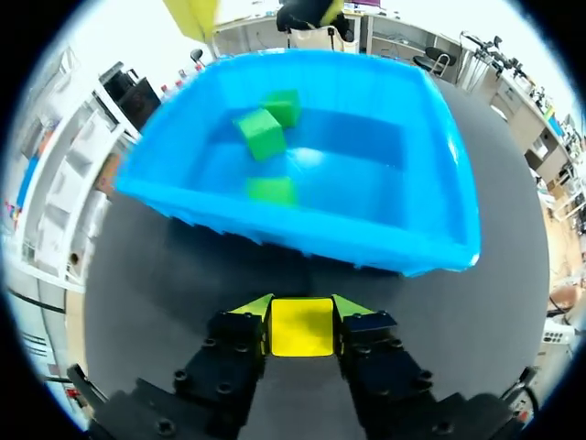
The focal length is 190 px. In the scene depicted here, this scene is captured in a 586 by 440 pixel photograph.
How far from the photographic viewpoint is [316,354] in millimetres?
85

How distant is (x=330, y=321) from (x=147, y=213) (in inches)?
8.51

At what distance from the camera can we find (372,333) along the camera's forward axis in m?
0.071

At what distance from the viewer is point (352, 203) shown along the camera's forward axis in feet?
0.470

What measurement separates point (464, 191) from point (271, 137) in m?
0.142

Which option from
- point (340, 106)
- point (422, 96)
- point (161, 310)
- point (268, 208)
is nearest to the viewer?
point (268, 208)

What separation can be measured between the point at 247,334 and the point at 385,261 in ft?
0.263

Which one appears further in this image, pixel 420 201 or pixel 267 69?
pixel 267 69

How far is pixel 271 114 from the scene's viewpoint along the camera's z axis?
0.530 ft

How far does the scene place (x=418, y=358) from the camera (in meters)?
0.098

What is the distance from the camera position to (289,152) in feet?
0.545

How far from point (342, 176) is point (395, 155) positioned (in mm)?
58

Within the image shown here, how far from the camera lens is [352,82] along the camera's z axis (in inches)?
5.52

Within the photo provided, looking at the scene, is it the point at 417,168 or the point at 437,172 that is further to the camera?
the point at 417,168

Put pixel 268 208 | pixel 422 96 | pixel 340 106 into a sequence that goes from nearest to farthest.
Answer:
pixel 268 208
pixel 422 96
pixel 340 106

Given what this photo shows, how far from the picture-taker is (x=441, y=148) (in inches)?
3.28

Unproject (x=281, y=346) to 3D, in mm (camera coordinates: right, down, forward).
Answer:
(-11, 65, 88)

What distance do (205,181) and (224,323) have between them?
13.4 centimetres

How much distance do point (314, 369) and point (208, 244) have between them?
0.420ft

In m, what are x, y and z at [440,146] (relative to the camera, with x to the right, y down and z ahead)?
(0.081, -0.046, 0.084)

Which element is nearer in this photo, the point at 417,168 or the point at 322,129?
the point at 417,168

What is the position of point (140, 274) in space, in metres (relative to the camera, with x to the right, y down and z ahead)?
(-0.168, 0.052, 0.143)

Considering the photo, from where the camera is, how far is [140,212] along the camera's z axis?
0.171m
